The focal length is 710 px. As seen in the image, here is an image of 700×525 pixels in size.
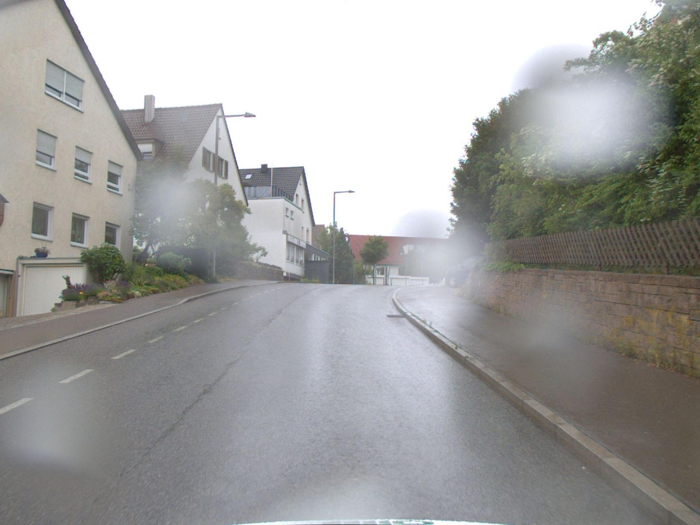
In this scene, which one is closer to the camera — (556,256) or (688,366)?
(688,366)

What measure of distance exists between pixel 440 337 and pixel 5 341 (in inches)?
307

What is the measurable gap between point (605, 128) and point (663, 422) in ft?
25.3

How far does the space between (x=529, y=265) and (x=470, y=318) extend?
188cm

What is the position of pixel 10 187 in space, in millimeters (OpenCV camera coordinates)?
(-11989, -2546, 24807)

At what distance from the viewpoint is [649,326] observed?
10024 mm

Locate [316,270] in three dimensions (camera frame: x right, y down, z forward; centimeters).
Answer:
(-307, 65, 6414)

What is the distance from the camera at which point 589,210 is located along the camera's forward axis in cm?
1521

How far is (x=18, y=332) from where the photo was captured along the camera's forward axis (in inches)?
521

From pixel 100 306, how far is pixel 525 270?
1168cm

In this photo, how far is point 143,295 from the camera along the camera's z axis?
22.6m

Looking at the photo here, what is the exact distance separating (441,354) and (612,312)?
9.30ft

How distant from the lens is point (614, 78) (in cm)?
1217

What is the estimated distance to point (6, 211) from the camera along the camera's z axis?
80.4 ft

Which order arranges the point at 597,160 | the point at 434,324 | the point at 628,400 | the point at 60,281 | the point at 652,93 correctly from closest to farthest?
the point at 628,400
the point at 652,93
the point at 597,160
the point at 434,324
the point at 60,281

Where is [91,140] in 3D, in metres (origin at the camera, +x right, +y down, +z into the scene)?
(-10.89, -4.91, 29.63)

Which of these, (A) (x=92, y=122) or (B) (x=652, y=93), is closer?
(B) (x=652, y=93)

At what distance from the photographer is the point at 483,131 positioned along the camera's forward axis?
3937 centimetres

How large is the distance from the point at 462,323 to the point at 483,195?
22.2 meters

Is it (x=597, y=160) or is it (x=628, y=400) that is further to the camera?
(x=597, y=160)

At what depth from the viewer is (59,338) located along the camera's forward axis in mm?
12451

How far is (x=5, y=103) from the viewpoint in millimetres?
24591

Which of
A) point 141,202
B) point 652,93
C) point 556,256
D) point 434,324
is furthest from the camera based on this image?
point 141,202
